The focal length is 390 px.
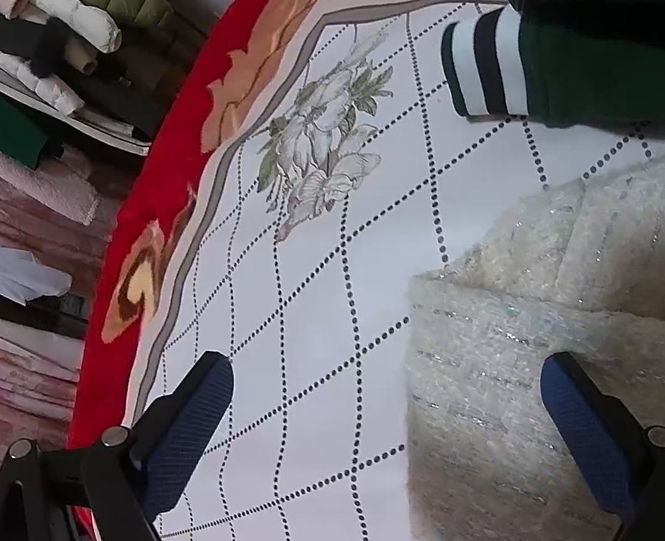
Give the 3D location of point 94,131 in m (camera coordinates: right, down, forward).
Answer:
(-0.773, -0.411, 0.998)

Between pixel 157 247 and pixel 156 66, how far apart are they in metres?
1.429

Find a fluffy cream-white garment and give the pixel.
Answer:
(621,383)

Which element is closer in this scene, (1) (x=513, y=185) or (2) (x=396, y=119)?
(1) (x=513, y=185)

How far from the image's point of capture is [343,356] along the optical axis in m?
0.198

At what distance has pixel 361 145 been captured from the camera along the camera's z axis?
0.766 ft

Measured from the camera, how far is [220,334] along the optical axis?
27.8 cm

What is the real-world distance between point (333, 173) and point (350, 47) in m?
0.131

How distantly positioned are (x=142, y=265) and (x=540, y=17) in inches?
16.82

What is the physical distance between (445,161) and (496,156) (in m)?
0.028

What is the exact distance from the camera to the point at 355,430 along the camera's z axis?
0.181 meters

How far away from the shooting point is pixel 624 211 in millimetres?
115

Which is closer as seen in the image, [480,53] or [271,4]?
[480,53]

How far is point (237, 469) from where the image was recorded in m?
0.229

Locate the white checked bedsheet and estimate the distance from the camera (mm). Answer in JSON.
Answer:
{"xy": [319, 288], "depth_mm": 223}

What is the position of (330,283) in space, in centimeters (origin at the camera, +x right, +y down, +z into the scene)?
(-0.1, 0.7, 21.8)

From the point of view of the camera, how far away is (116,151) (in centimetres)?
118.8

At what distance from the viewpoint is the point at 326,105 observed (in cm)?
27.0

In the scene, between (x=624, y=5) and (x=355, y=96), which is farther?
(x=355, y=96)

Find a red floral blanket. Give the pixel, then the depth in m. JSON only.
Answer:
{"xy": [256, 67], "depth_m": 0.381}
